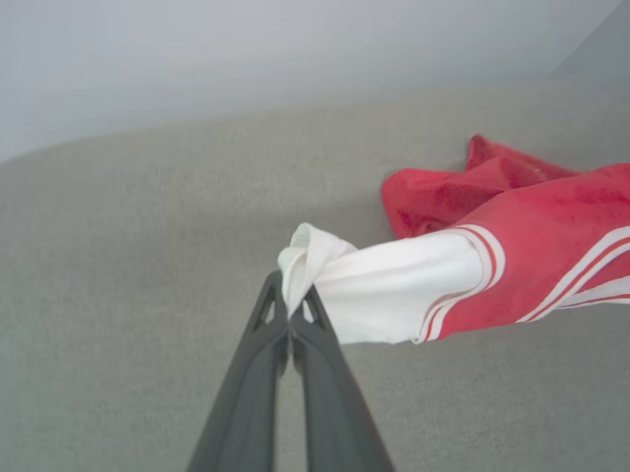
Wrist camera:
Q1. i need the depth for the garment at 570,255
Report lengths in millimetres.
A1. 195 millimetres, roughly.

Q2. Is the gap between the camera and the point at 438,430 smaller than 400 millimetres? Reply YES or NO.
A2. YES

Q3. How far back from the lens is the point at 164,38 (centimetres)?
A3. It's about 36.8 centimetres away.

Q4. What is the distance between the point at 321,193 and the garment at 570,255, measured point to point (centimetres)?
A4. About 20.7 centimetres.

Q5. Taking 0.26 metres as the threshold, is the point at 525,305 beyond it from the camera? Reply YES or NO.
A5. NO

